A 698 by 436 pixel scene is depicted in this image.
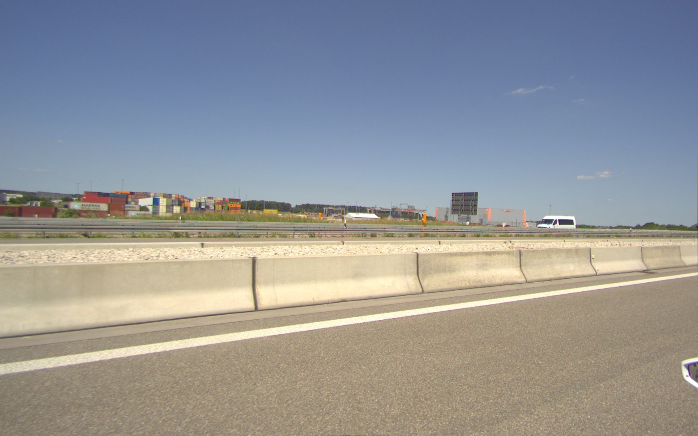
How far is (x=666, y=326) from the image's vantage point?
5.27 meters

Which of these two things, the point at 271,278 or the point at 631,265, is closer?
the point at 271,278

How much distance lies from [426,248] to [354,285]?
8.94 ft

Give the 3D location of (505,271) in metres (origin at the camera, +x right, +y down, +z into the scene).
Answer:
(3.92, 1.25, 9.10)

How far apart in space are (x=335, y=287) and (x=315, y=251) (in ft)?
3.28

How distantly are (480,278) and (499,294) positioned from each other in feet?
4.04

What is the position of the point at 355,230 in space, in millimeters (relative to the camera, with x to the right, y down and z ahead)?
(300, 788, 29531)

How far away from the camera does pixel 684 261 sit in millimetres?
15011

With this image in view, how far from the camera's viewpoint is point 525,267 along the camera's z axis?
31.4ft

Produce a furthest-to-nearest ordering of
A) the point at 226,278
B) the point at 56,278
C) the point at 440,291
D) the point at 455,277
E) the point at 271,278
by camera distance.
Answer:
the point at 455,277, the point at 440,291, the point at 271,278, the point at 226,278, the point at 56,278

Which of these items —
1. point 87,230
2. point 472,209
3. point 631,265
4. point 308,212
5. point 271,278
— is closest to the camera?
point 271,278

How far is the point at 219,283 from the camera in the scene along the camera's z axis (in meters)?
5.57

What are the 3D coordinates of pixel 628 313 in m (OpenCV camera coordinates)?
(4.64, 1.50, 6.00)

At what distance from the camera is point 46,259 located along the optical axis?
511 cm

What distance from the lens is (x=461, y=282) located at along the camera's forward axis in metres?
8.16

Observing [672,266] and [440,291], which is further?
[672,266]

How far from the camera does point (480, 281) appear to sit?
8442mm

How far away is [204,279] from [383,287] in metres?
3.31

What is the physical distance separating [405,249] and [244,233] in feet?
59.5

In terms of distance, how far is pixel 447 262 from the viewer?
8.16 m

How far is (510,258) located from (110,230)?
23.2 metres

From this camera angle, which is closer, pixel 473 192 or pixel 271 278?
pixel 271 278

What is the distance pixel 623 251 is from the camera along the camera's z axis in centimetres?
1252
